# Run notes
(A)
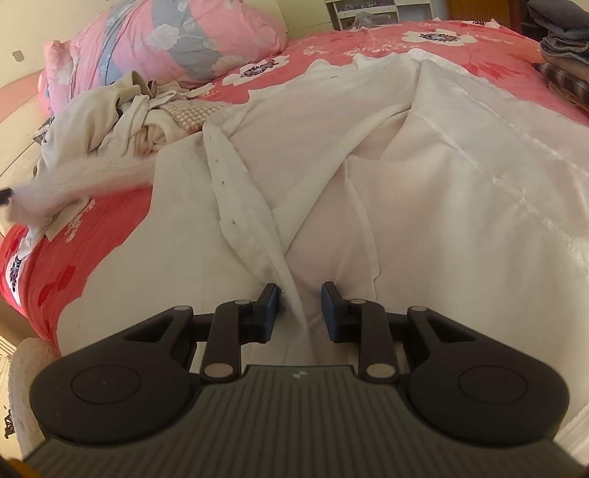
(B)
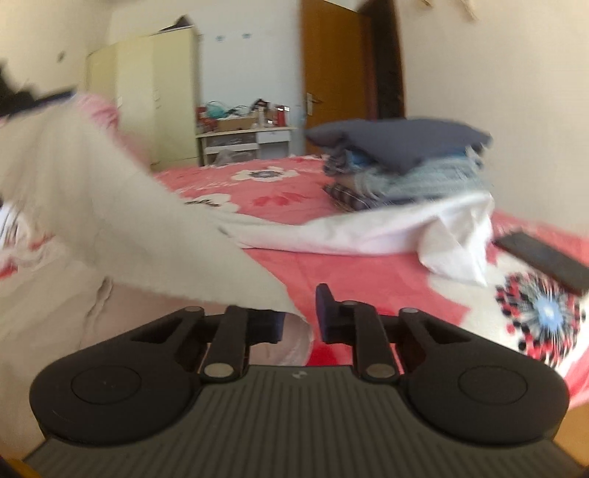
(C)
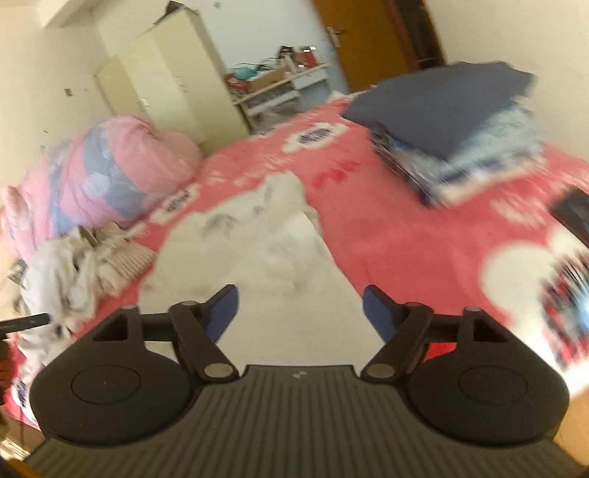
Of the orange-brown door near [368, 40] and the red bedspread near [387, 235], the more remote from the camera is the orange-brown door.
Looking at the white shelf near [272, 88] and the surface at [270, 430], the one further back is the white shelf near [272, 88].
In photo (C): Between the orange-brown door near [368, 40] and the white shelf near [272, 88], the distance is 97 cm.
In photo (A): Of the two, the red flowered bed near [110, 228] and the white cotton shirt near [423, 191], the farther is the red flowered bed.
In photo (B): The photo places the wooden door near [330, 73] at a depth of 230 cm.
